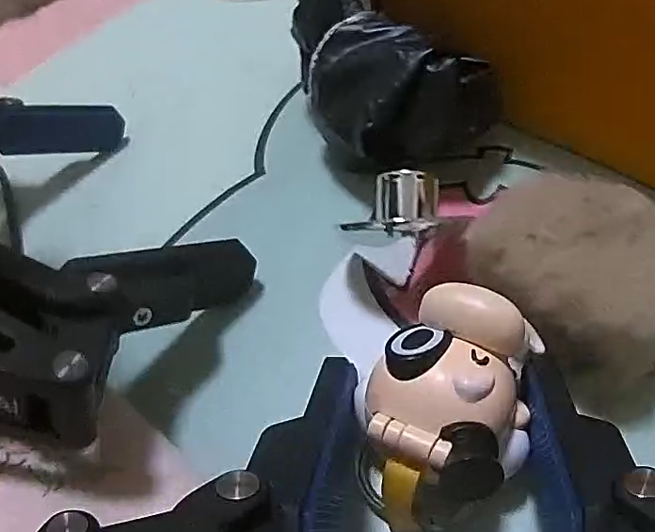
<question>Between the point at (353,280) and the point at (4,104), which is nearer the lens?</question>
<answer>the point at (353,280)</answer>
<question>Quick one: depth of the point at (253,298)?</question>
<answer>16.1 centimetres</answer>
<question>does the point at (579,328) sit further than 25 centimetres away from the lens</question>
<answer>no</answer>
